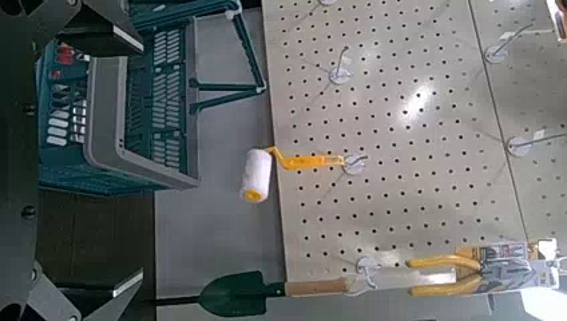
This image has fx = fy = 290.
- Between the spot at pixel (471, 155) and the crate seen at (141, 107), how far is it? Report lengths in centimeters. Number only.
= 56.1
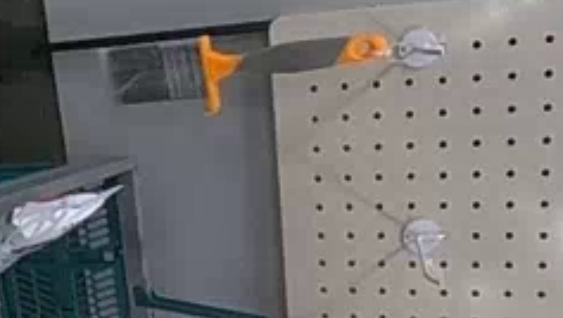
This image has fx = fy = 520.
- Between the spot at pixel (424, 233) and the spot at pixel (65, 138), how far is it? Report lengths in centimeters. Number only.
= 40.9
